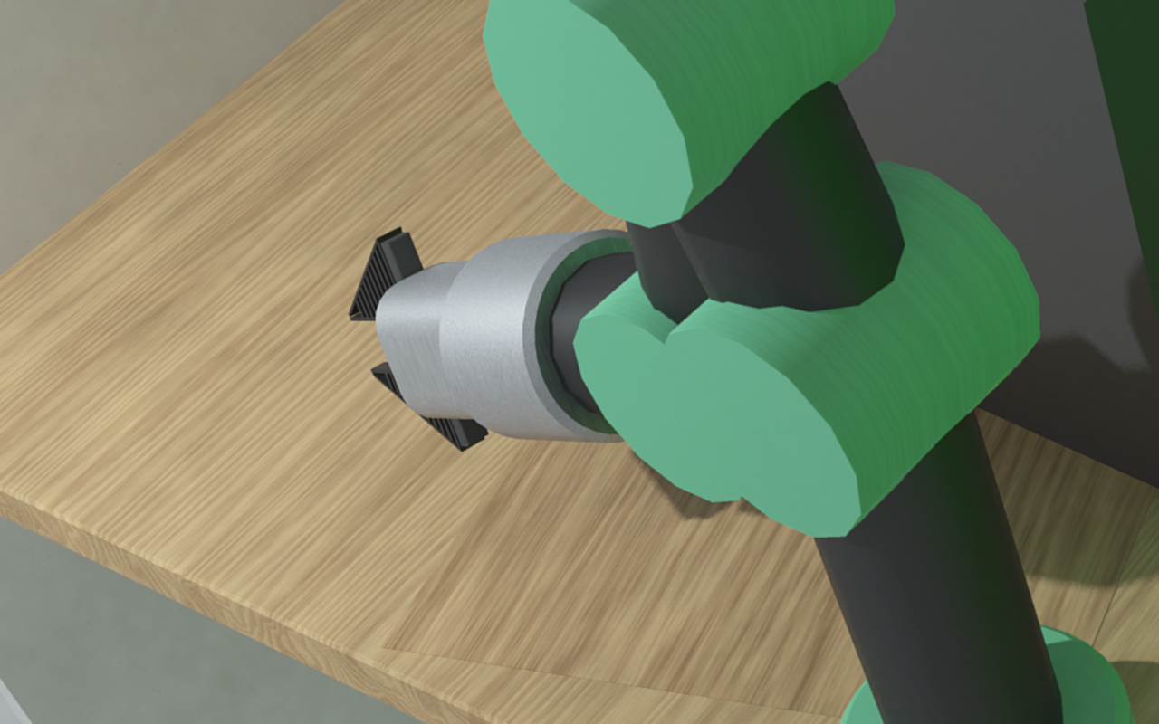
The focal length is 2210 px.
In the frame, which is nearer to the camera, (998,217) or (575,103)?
(575,103)

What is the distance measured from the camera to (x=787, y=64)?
0.565m

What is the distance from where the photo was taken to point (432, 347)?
0.817 meters

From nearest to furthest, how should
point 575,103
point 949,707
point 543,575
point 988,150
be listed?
point 575,103, point 949,707, point 988,150, point 543,575

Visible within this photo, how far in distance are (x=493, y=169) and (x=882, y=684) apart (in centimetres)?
55.5

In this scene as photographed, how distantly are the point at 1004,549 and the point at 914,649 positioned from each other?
4.0 cm

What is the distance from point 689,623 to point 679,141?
0.350 meters

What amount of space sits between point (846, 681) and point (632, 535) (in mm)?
137

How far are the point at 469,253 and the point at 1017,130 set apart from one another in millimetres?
423

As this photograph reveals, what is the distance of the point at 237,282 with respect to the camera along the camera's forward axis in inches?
46.72

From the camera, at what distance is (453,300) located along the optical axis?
0.788m

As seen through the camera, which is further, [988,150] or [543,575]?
[543,575]

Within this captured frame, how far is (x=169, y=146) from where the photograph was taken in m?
1.343

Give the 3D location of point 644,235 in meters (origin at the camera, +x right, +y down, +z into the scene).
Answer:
(0.019, -0.036, 0.636)

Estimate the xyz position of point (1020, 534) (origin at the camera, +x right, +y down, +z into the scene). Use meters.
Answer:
(0.167, 0.065, 0.838)

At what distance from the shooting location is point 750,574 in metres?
0.872

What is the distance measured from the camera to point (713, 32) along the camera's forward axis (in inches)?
21.61

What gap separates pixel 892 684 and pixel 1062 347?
19.2 centimetres

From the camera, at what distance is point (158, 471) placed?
3.513 feet

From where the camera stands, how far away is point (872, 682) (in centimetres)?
70.1

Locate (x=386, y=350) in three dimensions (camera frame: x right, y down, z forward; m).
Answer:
(-0.074, -0.004, 0.845)

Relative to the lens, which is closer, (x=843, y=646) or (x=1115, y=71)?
(x=1115, y=71)

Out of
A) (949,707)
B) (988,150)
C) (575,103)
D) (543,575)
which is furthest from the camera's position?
(543,575)
